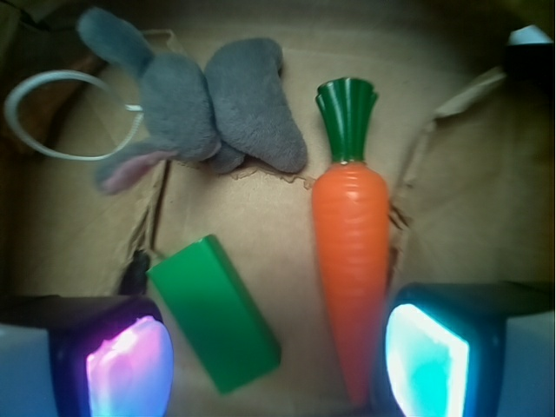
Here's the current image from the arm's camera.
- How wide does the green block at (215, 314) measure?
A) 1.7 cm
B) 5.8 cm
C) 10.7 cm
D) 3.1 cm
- D
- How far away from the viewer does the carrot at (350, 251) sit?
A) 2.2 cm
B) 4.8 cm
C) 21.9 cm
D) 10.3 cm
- D
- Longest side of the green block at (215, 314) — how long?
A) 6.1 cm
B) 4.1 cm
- A
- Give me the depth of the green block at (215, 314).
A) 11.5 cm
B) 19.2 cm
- A
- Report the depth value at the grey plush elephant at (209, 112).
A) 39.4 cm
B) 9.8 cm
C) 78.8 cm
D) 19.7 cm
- B
